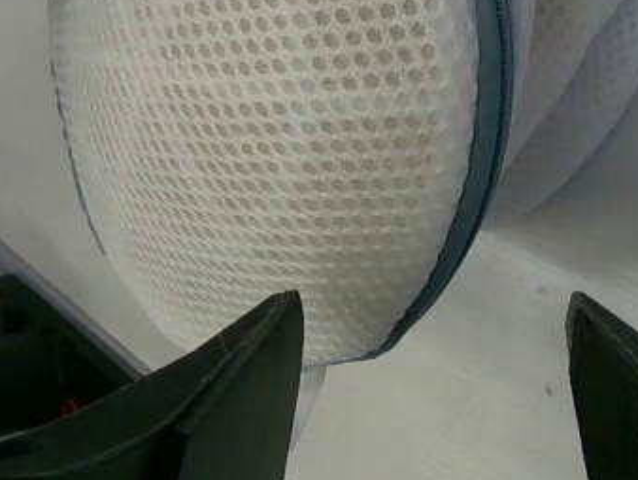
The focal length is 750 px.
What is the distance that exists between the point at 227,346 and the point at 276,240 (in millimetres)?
53

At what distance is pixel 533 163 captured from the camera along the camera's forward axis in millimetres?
221

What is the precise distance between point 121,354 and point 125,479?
430mm

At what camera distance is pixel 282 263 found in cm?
16.7

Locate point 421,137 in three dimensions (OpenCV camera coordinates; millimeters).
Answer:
(20, -20, 140)

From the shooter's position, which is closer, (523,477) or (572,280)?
(572,280)

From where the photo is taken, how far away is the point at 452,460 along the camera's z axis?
0.976 ft

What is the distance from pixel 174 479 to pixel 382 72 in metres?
0.084

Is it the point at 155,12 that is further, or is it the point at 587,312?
the point at 155,12

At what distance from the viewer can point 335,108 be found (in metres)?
0.145

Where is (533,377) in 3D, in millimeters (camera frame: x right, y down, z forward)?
(78, 50, 265)

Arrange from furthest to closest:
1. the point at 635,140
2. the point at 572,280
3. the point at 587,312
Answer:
the point at 572,280
the point at 635,140
the point at 587,312

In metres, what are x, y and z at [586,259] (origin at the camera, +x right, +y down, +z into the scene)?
(0.091, 0.007, 0.243)

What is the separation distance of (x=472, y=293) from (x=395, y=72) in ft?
0.524

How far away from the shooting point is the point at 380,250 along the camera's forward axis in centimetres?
15.5

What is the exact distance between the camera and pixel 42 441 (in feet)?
0.266

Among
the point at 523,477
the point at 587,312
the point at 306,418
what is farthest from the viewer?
the point at 306,418

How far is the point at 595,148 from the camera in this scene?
0.235 meters

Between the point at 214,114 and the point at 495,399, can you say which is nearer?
the point at 214,114

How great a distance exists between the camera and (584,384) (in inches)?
4.97

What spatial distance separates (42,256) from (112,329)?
10.5 cm

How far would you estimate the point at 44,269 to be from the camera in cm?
56.5

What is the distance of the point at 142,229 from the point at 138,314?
0.289 metres
